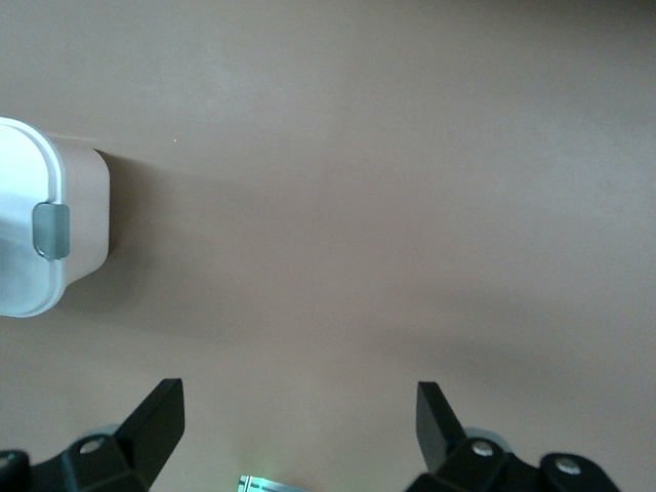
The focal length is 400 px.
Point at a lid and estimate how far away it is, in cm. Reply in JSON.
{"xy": [33, 194], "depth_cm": 43.8}
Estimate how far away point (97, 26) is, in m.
0.553
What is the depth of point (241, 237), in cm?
60.2
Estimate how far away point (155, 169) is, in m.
0.589
